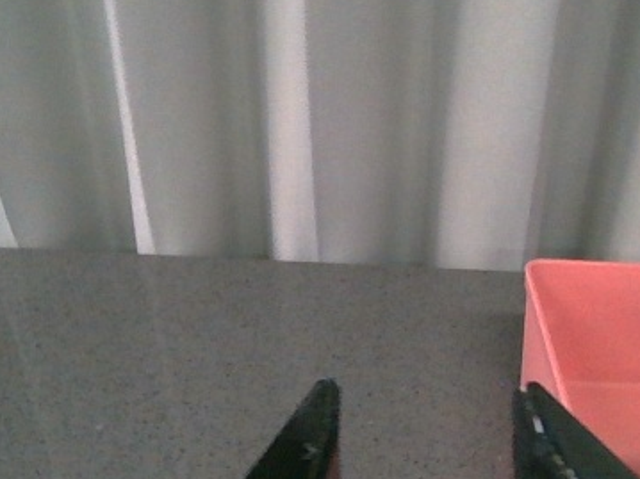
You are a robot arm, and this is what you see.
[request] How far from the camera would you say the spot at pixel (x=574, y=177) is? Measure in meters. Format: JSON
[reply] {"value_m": 0.680}
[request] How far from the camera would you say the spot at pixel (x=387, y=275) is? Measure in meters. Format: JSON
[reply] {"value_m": 0.699}
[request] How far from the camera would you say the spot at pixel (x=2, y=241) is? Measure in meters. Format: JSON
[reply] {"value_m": 0.749}
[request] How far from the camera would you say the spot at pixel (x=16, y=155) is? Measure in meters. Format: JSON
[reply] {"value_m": 0.705}
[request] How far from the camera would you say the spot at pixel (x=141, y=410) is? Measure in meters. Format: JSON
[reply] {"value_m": 0.529}
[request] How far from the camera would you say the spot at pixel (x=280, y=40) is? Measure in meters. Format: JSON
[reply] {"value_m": 0.610}
